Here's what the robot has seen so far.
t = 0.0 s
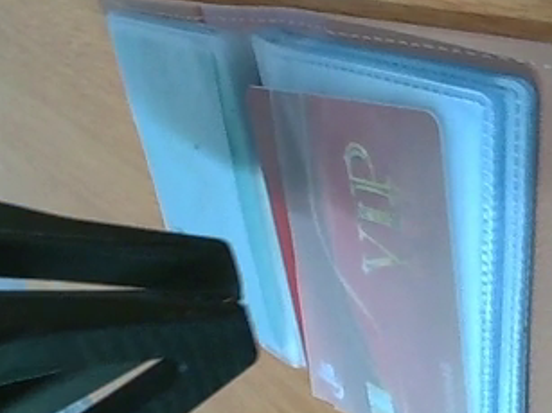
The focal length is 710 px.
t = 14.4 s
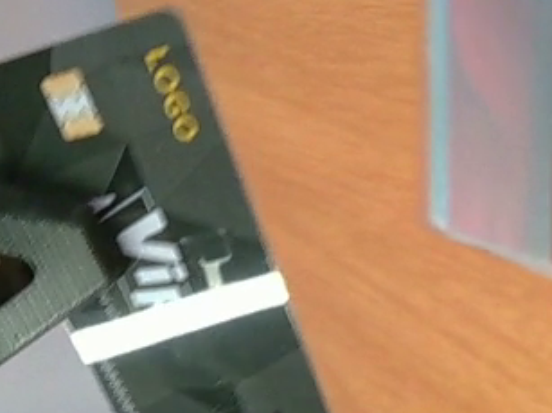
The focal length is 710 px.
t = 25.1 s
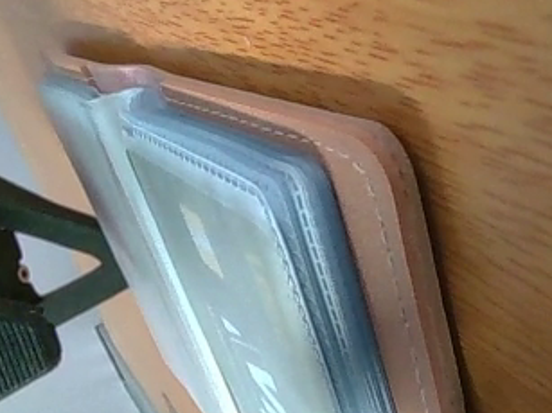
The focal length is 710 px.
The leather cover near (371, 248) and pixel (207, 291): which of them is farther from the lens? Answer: pixel (207, 291)
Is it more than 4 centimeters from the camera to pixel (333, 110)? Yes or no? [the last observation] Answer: yes
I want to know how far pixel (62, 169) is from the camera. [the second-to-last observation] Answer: 13.6 centimeters
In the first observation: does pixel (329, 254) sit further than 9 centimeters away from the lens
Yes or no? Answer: yes
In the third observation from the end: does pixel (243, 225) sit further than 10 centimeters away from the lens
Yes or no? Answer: yes
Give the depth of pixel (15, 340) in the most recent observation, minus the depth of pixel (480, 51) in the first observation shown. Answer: 6.1 centimeters
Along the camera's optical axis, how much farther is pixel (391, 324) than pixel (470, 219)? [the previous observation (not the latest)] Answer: 7.6 centimeters
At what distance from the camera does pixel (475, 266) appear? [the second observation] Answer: 26.5 centimeters
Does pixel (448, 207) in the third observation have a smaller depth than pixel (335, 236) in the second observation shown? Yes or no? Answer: yes
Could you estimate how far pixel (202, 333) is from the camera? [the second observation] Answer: 14.0 centimeters
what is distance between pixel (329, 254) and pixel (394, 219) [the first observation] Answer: 2.5 centimeters
